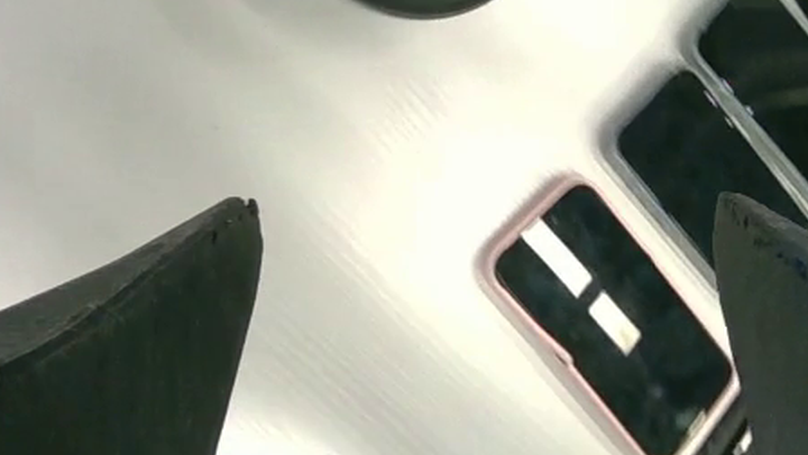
> If a grasp were aimed at the exact centre of this view, on which side of the phone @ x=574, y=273 would the gripper close, left or right?
left
> If the camera were level and pointing due north, would the phone be toward the west or east?
east
